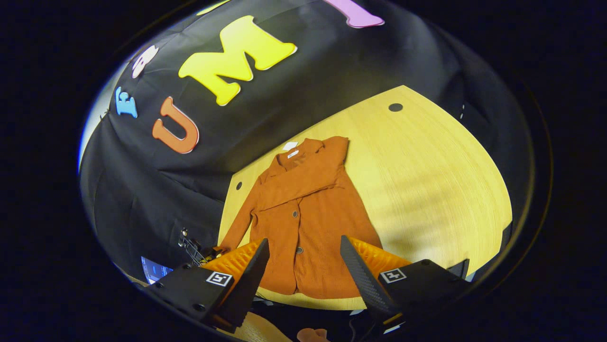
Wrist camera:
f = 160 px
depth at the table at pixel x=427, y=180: 10 inches
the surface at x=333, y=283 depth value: 10 inches
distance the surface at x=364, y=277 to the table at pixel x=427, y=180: 12 inches
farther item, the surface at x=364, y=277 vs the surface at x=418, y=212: the surface at x=418, y=212
